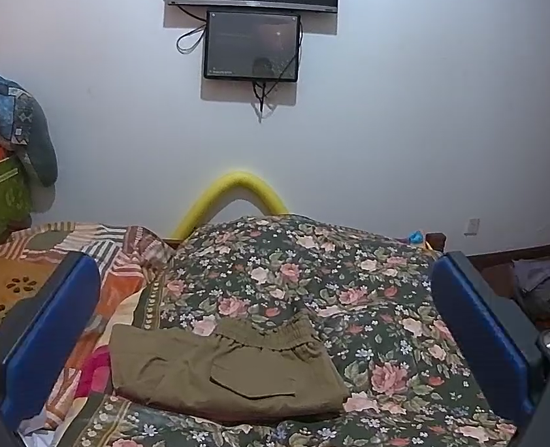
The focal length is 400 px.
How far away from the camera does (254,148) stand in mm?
1756

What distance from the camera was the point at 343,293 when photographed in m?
0.845

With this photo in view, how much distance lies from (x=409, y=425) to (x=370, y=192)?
59.87 inches

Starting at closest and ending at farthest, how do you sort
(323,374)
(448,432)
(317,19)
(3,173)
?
1. (448,432)
2. (323,374)
3. (3,173)
4. (317,19)

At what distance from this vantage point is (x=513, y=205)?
2.050 m

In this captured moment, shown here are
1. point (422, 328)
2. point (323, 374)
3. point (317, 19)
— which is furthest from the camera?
point (317, 19)

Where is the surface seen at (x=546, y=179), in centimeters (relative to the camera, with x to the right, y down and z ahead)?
(164.1, -18.1, 202.4)

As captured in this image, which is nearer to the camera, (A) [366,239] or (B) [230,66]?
(A) [366,239]

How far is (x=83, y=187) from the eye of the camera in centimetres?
172.2

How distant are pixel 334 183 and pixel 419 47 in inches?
30.28

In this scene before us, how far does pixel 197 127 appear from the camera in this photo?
1695 mm

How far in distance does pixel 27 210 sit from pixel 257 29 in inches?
52.64

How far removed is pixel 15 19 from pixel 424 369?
6.644ft

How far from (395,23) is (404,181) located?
759 millimetres

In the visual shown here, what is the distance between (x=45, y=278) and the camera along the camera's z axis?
2.851ft

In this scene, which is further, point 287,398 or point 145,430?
point 287,398

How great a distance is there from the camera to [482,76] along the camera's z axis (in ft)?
5.759

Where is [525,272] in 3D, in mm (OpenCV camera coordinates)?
(1151, 284, 1602)

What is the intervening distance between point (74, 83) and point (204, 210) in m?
0.830

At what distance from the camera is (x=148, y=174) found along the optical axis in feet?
5.714

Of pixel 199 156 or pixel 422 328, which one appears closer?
pixel 422 328

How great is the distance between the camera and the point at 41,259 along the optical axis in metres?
0.974

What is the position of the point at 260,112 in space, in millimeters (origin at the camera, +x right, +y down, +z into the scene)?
(-64, -484, 1702)
